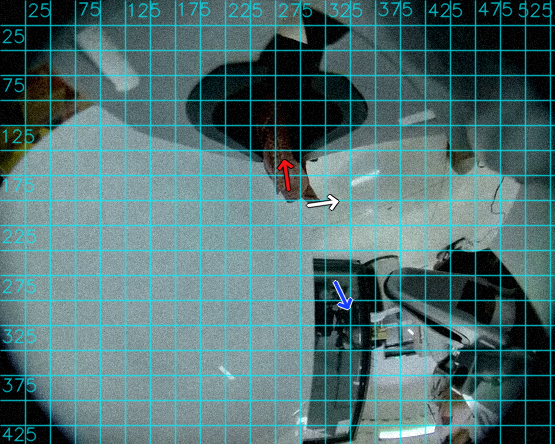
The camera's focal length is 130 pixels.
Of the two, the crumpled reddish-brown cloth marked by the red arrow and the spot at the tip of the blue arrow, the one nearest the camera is the crumpled reddish-brown cloth marked by the red arrow.
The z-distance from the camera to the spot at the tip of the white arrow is 0.341 m.
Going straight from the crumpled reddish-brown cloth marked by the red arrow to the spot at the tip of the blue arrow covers 0.723 m.
